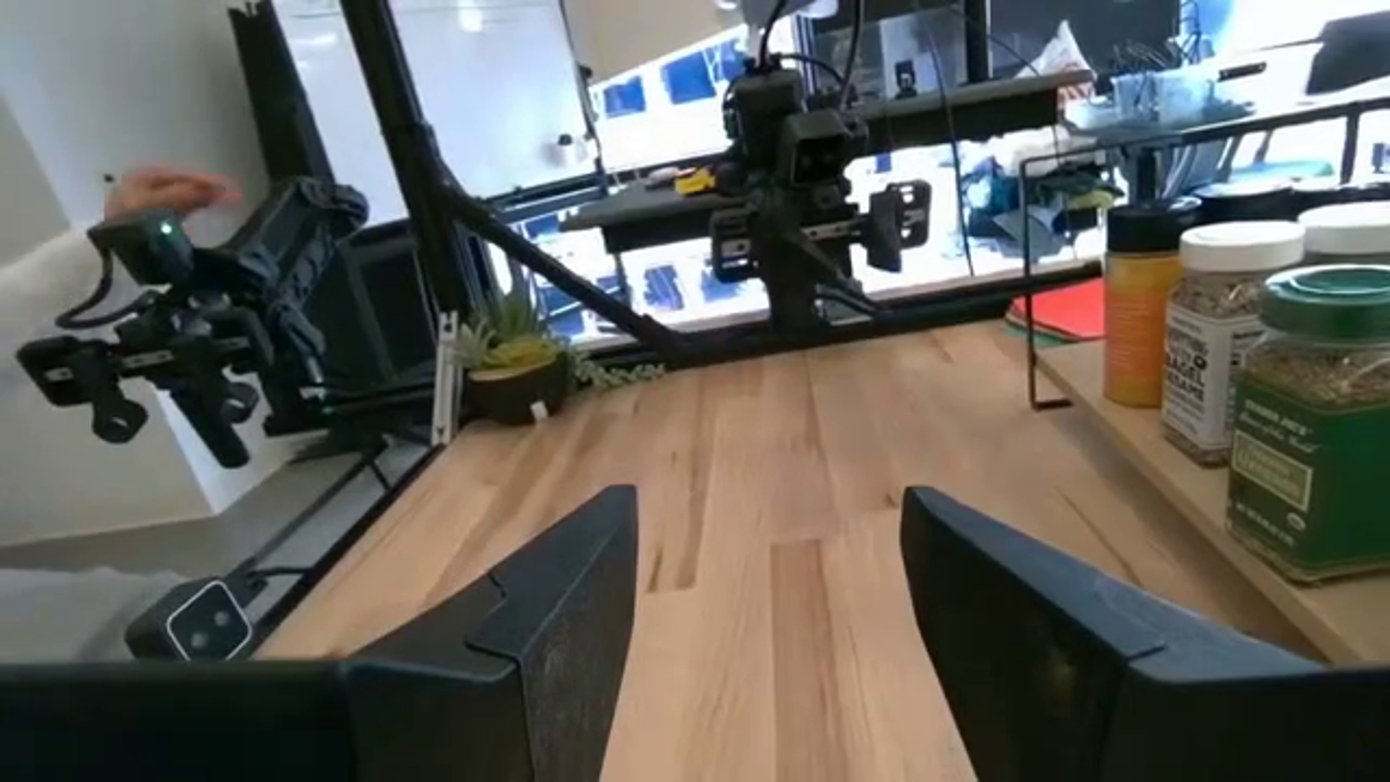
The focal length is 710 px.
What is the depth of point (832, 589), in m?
0.378
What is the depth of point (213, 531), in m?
2.294
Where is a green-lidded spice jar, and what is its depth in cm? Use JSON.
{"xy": [1310, 487], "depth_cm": 24.8}
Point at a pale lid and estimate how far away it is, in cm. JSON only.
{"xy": [1256, 246], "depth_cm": 30.4}
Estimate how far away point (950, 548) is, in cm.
8.8
